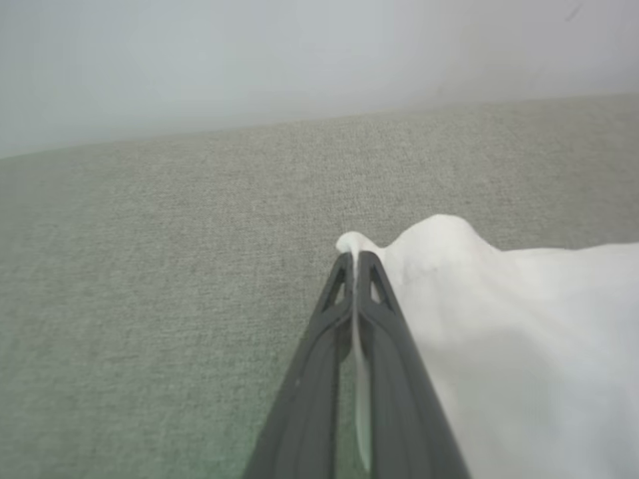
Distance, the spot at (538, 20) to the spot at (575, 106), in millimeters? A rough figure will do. 139 millimetres
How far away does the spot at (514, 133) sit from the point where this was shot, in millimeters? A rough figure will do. 182 millimetres
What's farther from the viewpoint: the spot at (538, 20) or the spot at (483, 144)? the spot at (538, 20)
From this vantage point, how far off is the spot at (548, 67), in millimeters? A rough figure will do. 306 millimetres
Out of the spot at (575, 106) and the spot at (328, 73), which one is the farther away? the spot at (328, 73)
